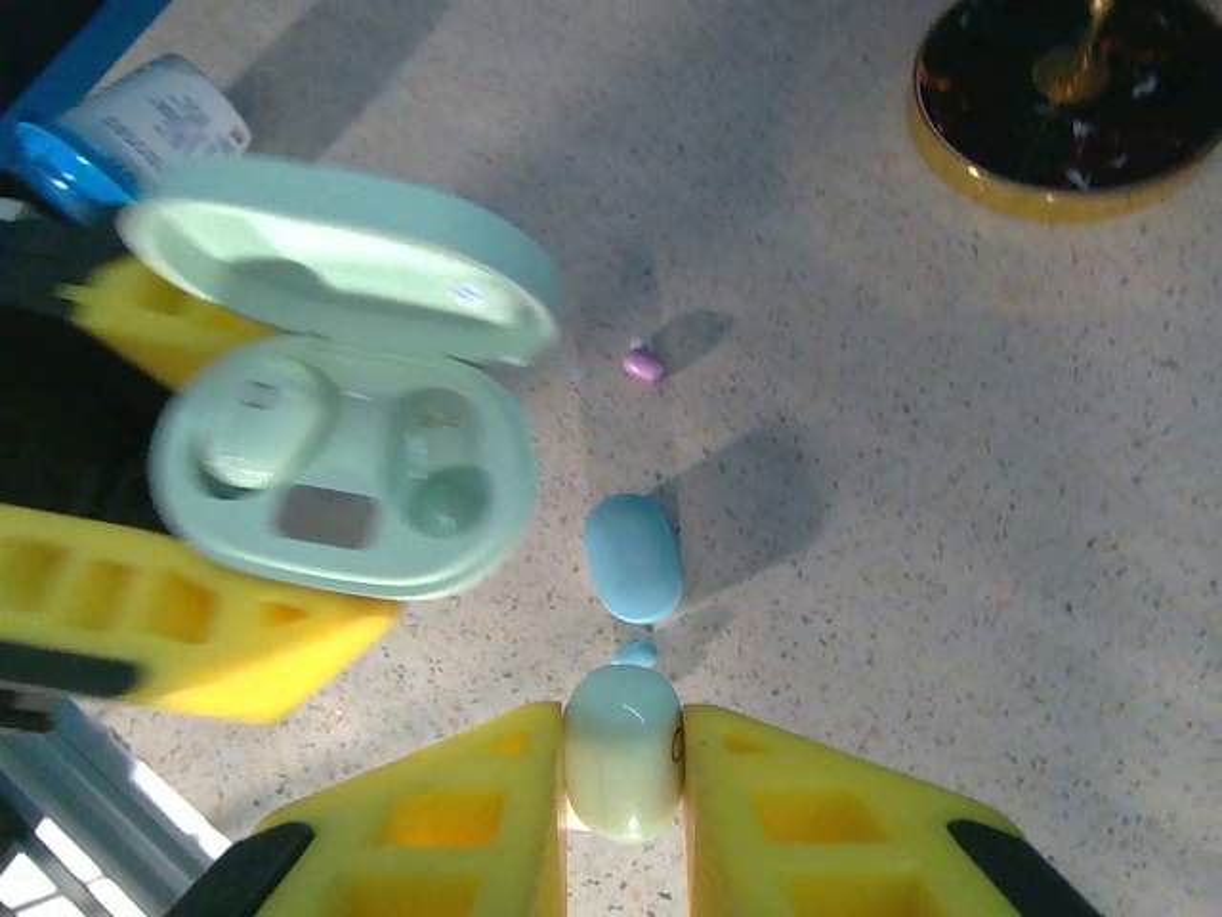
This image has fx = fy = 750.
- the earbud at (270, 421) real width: 0.022 metres
